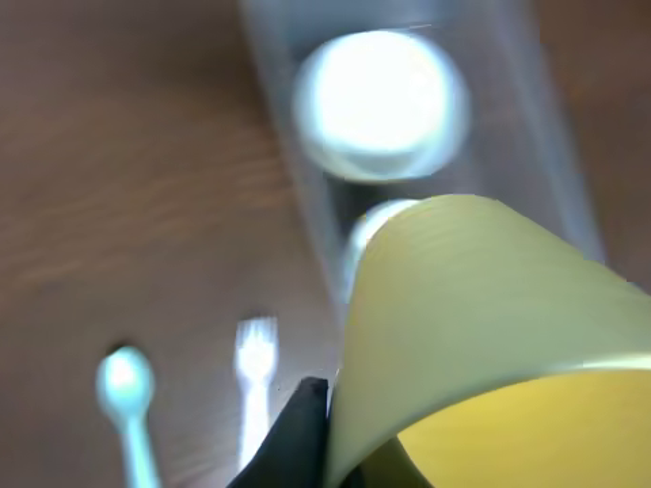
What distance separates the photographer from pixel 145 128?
1.222 feet

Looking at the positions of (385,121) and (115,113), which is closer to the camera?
(385,121)

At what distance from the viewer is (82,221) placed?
35.9 cm

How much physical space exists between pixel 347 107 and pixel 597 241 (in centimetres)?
28.7

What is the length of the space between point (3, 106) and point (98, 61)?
3.28 inches

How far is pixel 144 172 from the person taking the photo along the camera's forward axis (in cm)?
36.9

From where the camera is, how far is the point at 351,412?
0.239 feet

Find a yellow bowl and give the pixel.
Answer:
(501, 327)

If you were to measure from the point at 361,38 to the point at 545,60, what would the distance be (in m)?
0.219

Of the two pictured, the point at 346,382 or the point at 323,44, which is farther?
the point at 323,44

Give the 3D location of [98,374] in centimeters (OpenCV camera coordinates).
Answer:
(-18.3, 10.5, 35.2)

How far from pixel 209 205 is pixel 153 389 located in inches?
6.24

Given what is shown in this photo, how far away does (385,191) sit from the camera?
15.73 inches

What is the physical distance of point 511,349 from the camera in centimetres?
6.4

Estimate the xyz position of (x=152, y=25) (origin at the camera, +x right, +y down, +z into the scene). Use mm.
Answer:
(-150, -191, 380)

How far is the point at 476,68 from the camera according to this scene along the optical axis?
1.397ft

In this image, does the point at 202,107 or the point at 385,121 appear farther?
the point at 202,107

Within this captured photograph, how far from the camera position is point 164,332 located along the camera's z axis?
1.188 ft
